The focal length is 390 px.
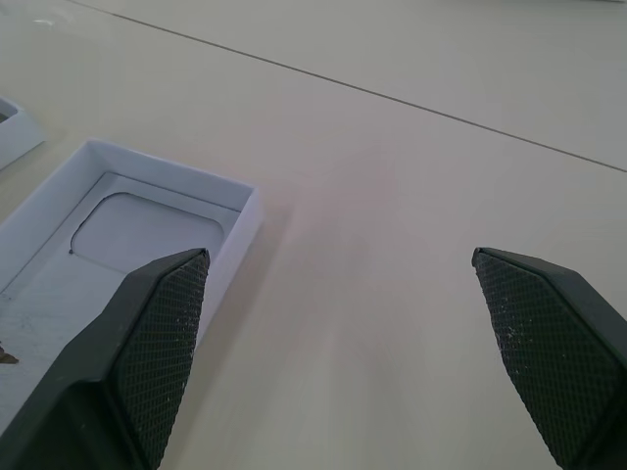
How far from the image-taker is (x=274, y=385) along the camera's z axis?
157mm

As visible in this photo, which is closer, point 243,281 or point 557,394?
point 557,394

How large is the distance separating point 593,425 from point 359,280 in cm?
12.6

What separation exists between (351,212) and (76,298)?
0.466 ft

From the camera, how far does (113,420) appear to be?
0.188 feet

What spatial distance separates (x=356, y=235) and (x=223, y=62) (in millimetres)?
184

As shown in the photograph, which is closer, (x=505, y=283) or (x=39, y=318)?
(x=505, y=283)

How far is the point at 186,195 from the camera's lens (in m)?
0.209

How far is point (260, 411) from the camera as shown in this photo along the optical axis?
151mm

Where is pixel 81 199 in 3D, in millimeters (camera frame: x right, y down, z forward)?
(-125, -19, 211)

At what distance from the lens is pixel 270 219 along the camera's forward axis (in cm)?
20.5

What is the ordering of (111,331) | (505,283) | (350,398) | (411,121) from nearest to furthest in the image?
(111,331)
(505,283)
(350,398)
(411,121)

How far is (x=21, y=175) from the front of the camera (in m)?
0.225

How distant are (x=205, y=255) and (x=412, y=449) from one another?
0.105 m

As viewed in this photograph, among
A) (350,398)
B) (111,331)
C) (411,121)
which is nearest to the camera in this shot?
(111,331)

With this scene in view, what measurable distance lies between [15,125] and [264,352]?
0.197 metres

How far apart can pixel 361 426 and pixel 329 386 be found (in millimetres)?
19

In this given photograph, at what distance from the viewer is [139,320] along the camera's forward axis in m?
0.064

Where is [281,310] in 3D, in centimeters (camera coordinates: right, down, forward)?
(-1.2, 3.5, 17.6)

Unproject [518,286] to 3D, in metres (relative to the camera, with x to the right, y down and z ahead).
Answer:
(0.045, 0.011, 0.082)

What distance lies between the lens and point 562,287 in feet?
0.231

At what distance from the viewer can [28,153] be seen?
236 mm

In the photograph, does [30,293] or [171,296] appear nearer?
[171,296]
